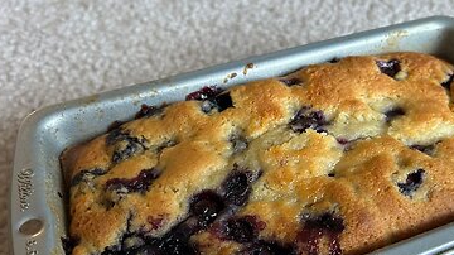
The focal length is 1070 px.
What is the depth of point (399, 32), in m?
0.658
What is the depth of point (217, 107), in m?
0.602
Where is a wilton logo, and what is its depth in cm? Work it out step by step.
Pixel: (24, 187)
Opposite edges: (24, 211), (25, 168)
Apparent size = √((25 − 24)² + (211 − 168)²) = 43 px
True size ≈ 2.2 cm
Depth = focal length × true size / apparent size = 1070 × 2.2 / 43 = 54.7 cm
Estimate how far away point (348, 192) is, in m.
0.546
